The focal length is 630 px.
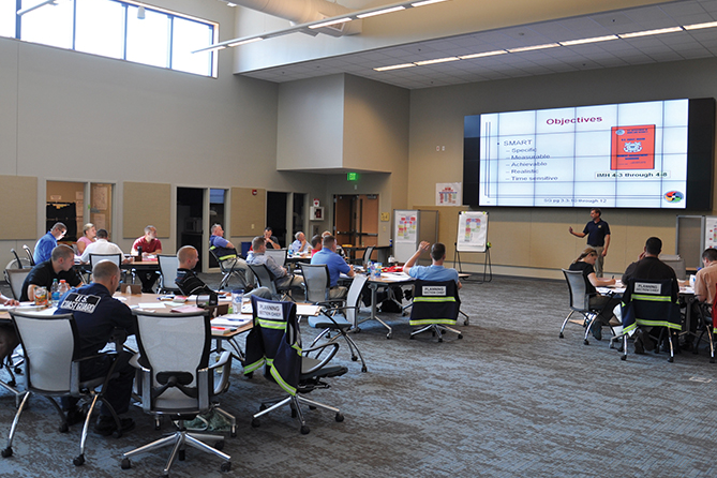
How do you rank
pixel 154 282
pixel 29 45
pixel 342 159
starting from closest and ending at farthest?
pixel 154 282
pixel 29 45
pixel 342 159

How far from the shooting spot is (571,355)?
269 inches

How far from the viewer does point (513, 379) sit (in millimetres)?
5792

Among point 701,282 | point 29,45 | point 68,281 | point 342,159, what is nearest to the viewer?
point 68,281

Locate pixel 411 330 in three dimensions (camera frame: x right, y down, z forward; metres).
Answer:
(0.66, 1.16, 7.97)

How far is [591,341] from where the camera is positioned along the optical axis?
7.52 meters

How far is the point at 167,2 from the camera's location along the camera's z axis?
13.3 m

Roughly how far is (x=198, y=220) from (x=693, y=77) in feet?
35.1

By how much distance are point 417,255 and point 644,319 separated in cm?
275

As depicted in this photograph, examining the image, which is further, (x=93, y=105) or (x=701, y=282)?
(x=93, y=105)

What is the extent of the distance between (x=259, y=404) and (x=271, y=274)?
12.0 ft

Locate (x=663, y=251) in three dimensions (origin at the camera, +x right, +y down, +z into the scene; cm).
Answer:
(616, 25, 1273)

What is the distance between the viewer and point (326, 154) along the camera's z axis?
1452 centimetres

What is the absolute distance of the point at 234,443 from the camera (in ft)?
13.4

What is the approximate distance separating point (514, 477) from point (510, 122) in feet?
37.1

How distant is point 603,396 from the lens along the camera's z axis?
5334mm

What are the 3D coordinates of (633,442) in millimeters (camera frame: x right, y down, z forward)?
(1859, 1371, 4270)

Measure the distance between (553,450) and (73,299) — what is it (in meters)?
3.25

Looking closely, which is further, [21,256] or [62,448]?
[21,256]

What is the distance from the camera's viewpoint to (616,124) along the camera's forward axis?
12559mm

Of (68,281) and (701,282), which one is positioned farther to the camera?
(701,282)

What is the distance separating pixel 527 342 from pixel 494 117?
790 cm

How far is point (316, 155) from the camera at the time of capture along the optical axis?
14.8m
